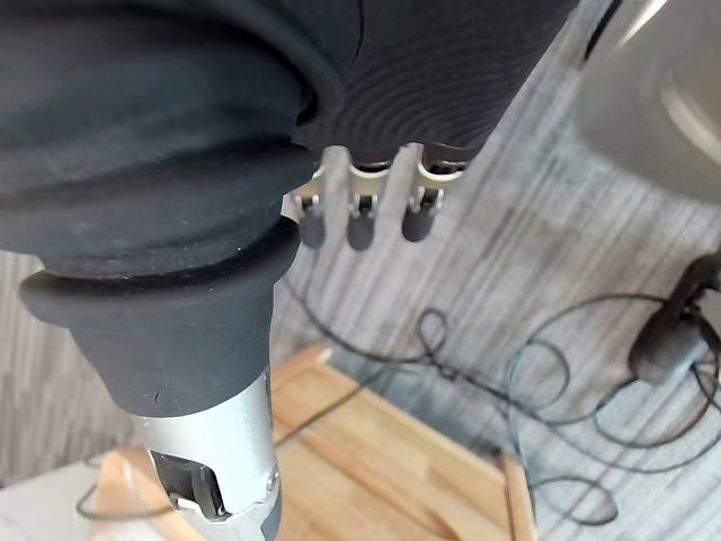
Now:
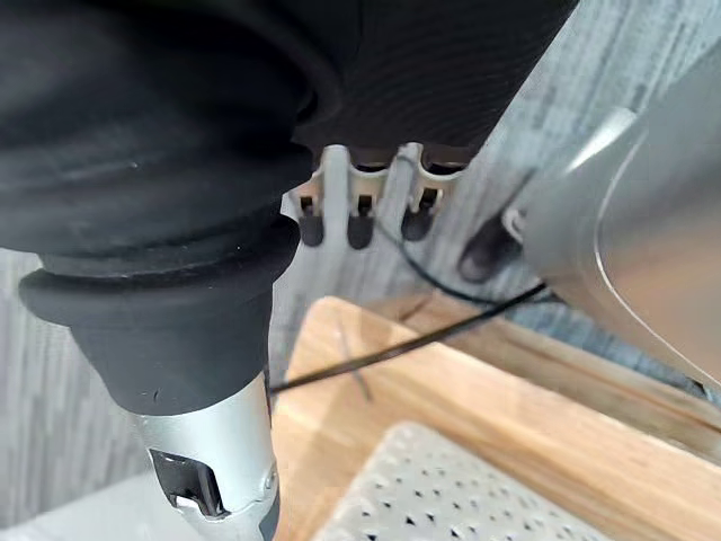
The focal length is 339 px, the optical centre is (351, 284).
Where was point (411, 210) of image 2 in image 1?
on the gripper
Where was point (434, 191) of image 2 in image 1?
on the gripper
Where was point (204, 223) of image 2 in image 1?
on the gripper
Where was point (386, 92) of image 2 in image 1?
on the gripper
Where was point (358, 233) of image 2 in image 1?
on the gripper
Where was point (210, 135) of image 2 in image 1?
on the gripper
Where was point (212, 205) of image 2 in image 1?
on the gripper
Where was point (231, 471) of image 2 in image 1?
on the gripper
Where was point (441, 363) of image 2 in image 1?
hidden
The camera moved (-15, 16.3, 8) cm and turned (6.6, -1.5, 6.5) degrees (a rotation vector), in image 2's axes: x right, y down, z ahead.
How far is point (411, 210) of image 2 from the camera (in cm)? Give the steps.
In image 1: it moves with the camera, so can't triangulate
Depth ≈ 16.8 cm
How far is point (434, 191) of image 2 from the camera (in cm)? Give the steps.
In image 1: it moves with the camera, so can't triangulate
Depth ≈ 14.1 cm
